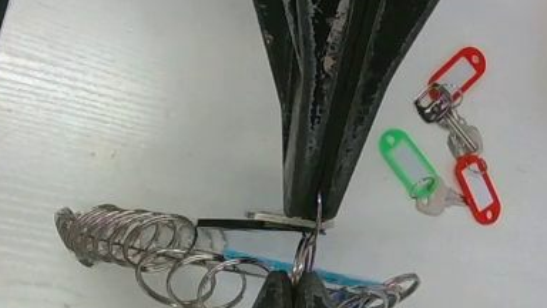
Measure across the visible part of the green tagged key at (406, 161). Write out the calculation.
Physical size ~ 4.8 cm
Endpoints: (385, 131), (430, 194)
Apparent size = sqrt((430 - 385)**2 + (194 - 131)**2) = 77 px
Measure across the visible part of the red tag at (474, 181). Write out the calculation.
Physical size ~ 4.9 cm
Endpoints: (465, 155), (490, 225)
Apparent size = sqrt((490 - 465)**2 + (225 - 155)**2) = 74 px
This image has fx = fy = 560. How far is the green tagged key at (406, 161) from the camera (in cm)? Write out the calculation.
Depth = focal length * physical size / apparent size = 560 * 4.8 / 77 = 34.9 cm
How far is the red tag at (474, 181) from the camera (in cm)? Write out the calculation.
Depth = focal length * physical size / apparent size = 560 * 4.9 / 74 = 37.1 cm
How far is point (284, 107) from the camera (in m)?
0.146
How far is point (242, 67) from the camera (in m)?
0.320
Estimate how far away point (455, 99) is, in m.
0.359
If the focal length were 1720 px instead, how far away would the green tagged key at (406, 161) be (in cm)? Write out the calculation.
Depth = focal length * physical size / apparent size = 1720 * 4.8 / 77 = 107.2 cm
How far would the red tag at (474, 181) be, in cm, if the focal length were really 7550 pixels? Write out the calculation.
Depth = focal length * physical size / apparent size = 7550 * 4.9 / 74 = 499.9 cm
